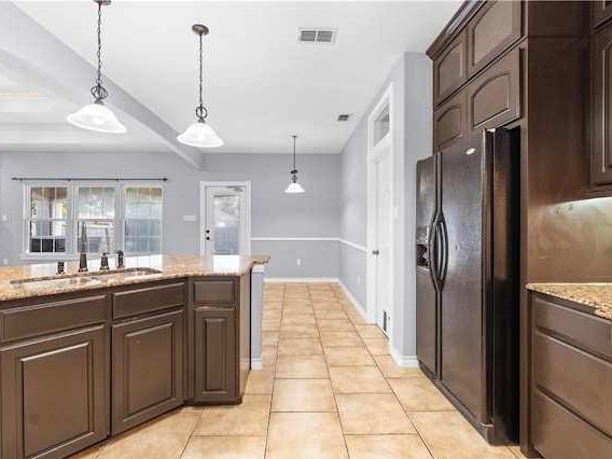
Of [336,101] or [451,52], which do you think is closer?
[451,52]

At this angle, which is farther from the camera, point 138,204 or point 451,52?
point 138,204

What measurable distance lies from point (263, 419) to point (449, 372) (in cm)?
126

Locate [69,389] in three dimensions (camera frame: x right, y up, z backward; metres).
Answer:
(-1.19, -0.80, -1.67)

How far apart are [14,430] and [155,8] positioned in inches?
102

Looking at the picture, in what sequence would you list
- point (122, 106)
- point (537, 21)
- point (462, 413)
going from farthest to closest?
point (122, 106) → point (462, 413) → point (537, 21)

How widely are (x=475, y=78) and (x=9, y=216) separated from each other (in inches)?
311

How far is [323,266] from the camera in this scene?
7067 mm

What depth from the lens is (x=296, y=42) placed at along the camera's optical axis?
8.99 feet

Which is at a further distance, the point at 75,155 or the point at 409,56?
the point at 75,155

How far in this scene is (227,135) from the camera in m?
5.54

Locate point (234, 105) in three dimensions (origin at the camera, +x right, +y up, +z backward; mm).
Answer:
(-887, 1535, -4150)

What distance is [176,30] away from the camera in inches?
101

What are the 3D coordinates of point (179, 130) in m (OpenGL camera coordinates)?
(-1.98, 1.54, -5.23)

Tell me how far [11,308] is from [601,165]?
2889mm

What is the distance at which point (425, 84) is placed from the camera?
2.92 metres

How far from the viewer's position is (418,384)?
2613 millimetres

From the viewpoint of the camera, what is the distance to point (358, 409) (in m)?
2.25

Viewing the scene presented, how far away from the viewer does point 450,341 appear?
227 cm

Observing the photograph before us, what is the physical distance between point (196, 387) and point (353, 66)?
297cm

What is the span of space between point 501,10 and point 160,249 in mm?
6452

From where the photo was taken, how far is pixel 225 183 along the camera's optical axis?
6.86 m

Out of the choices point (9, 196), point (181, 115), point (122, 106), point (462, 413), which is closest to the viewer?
point (462, 413)
